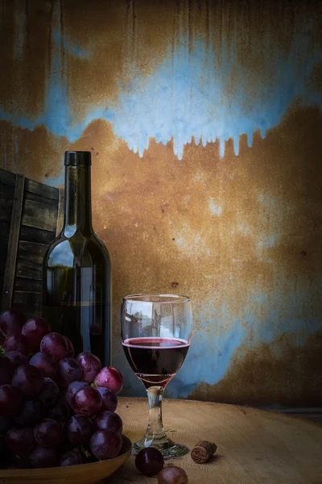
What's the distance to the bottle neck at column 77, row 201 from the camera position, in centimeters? 102.9
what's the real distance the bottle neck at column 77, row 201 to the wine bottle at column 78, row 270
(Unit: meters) 0.079
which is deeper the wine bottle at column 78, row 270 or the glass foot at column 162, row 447 wine bottle
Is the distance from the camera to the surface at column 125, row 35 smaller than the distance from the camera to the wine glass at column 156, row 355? No
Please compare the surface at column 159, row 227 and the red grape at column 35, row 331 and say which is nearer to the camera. red grape at column 35, row 331
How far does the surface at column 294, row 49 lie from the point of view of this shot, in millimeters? 1388
